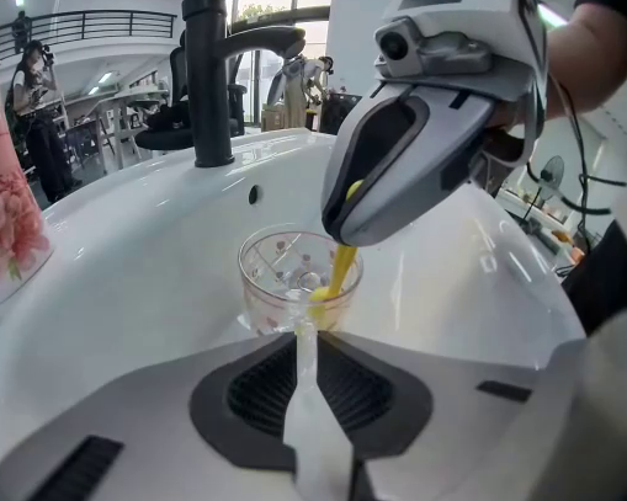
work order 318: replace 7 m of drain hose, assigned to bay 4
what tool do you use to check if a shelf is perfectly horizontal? a spirit level
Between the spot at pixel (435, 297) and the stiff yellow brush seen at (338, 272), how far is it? 7.2 inches.
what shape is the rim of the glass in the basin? round
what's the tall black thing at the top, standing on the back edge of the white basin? a faucet
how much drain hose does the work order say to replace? it says to replace 7 m of drain hose.
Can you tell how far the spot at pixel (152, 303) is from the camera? 3.9 inches.
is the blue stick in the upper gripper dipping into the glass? yes, but the stick is yellow
